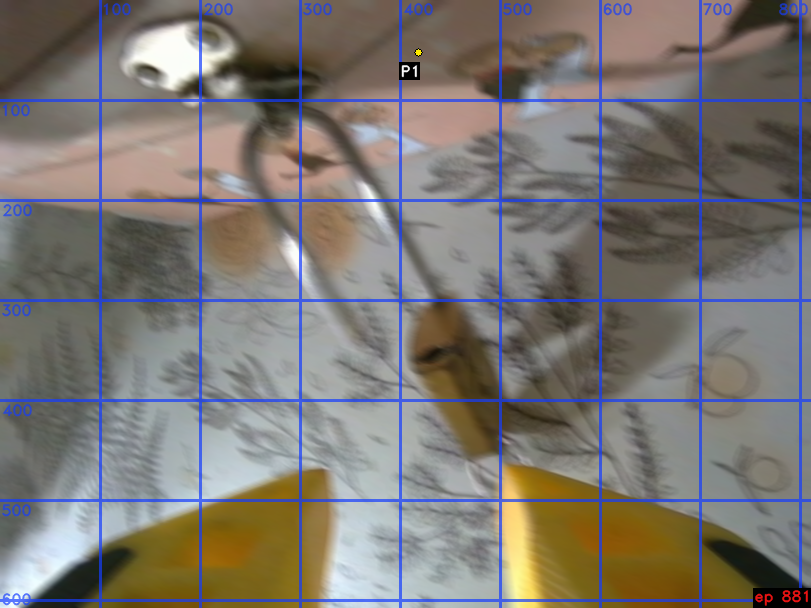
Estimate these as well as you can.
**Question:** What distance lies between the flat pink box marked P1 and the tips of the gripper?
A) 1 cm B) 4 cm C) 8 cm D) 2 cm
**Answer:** C) 8 cm

